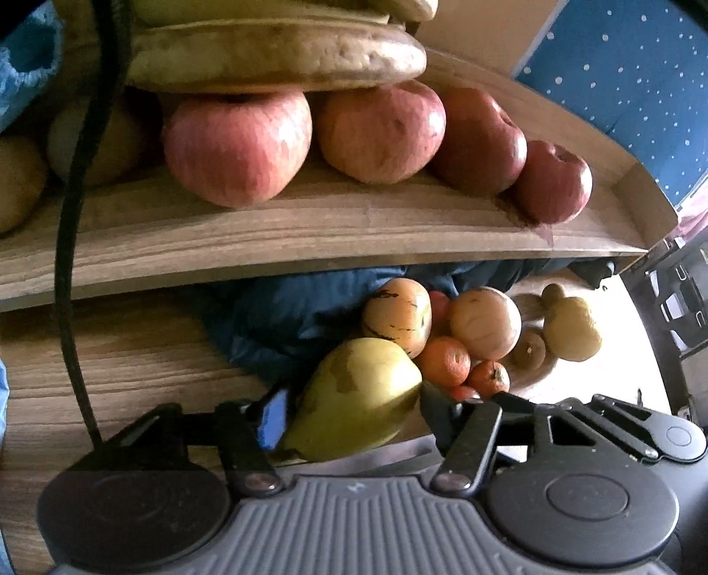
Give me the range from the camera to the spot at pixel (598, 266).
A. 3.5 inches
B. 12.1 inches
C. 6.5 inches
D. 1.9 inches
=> B.
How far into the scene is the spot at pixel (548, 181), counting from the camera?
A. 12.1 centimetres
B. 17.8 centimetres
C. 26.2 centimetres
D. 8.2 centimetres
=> B.
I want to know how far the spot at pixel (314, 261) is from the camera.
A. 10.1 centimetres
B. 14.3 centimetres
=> B.
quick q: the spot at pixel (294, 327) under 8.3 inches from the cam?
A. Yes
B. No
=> A.
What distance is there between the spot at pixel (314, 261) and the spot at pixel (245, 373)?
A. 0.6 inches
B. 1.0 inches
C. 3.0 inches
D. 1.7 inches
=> C.
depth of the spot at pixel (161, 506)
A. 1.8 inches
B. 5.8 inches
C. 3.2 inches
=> A.
